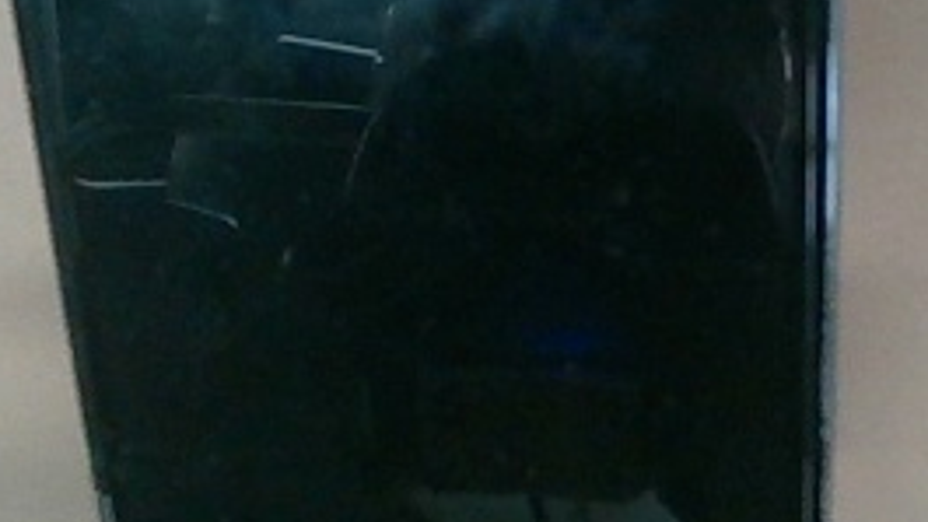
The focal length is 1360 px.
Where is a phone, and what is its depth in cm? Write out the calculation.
Pixel: (442, 145)
Edges: (87, 441), (826, 411)
Size in pixels = sqrt((826 - 87)^2 + (441 - 411)^2) = 740 px
Actual size ≈ 6.7 cm
Distance from the camera = focal length * actual size / size in pixels = 1360 * 6.7 / 740 = 12.3 cm
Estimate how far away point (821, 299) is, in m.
0.117
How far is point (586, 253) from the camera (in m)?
0.116
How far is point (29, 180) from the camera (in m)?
0.203
